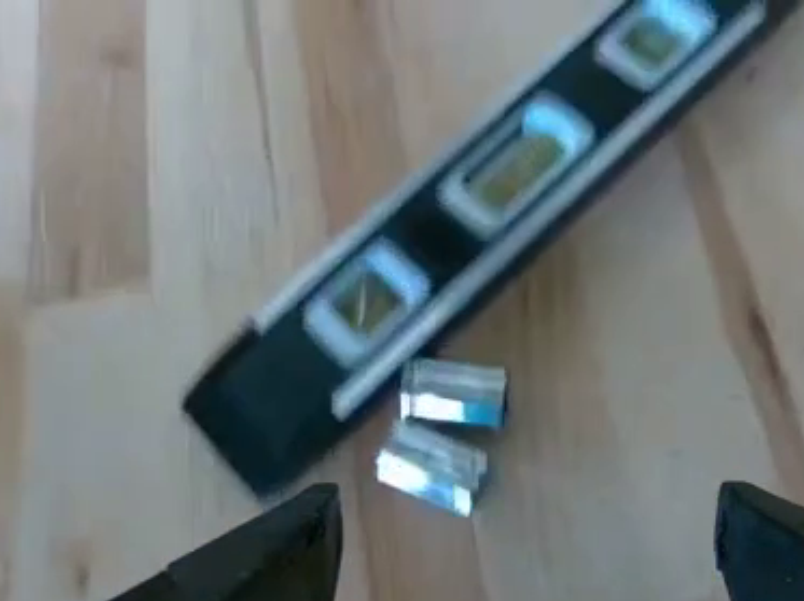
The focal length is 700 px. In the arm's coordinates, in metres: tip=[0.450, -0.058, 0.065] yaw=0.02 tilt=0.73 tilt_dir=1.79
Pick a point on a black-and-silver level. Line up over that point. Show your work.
Black-and-silver level: at (449, 238)
Spot straight below the gripper: (567, 568)
Gap right in the image ≈ -0.026 m
Gap up in the image ≈ 0.088 m
Image right, in the arm's axes = (cos(yaw), sin(yaw)) = (cos(0.02), sin(0.02)) = (1.000, 0.020)
Image up, in the arm's axes = (-sin(yaw), cos(yaw)) = (-0.020, 1.000)
Move = gap right × image right + gap up × image up = -0.026 × (1.000, 0.020) + 0.088 × (-0.020, 1.000) = (-0.028, 0.087) m
Target = tip + move = (0.450, -0.058) + (-0.028, 0.087) = (0.422, 0.029) m
Length of the move = √((-0.028)² + 0.087²) = 0.091 m
Lined up before moving (within 0.02 m)? 0.091 ≥ 0.02, so no
